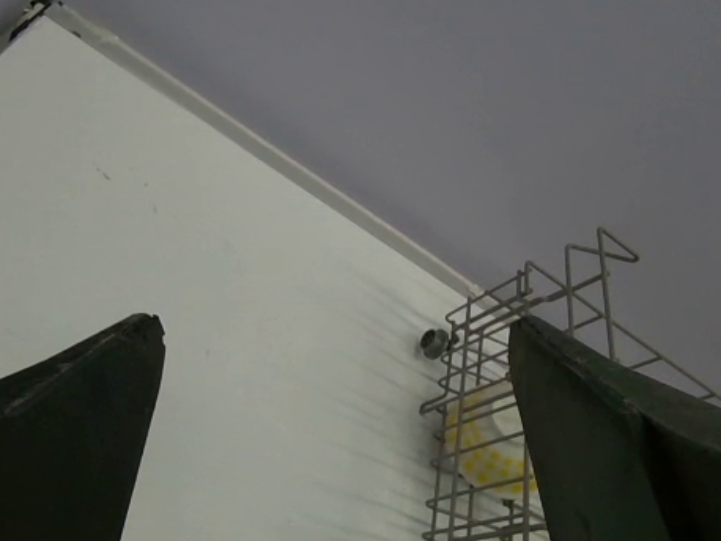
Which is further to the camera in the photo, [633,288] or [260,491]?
[633,288]

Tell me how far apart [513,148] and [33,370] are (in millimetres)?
611

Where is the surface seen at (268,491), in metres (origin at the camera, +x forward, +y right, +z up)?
(0.514, -0.076, -0.184)

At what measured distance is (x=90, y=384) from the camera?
4.34 inches

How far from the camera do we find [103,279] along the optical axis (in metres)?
0.51

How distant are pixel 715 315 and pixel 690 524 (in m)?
0.83

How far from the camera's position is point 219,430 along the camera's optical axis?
1.684 feet

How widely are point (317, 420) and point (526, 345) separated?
1.514ft

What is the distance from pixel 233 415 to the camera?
527 mm

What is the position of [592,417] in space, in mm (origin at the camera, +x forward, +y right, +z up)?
(98, 37, -23)

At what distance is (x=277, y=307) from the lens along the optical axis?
608 mm

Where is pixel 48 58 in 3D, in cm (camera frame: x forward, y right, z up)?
(57.8, -29.8, 20.2)

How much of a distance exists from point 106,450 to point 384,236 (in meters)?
0.65

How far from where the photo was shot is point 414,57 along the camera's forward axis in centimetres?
60.0

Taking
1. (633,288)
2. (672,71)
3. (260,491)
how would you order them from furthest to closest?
(633,288)
(672,71)
(260,491)

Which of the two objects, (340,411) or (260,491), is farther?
(340,411)

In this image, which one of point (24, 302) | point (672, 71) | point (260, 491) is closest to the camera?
point (24, 302)

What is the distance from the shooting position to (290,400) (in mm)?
569

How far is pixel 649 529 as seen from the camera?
0.259 feet

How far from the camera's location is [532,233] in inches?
29.13

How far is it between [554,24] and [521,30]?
29 mm

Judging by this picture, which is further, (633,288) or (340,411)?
(633,288)

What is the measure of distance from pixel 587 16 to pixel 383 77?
20.0cm
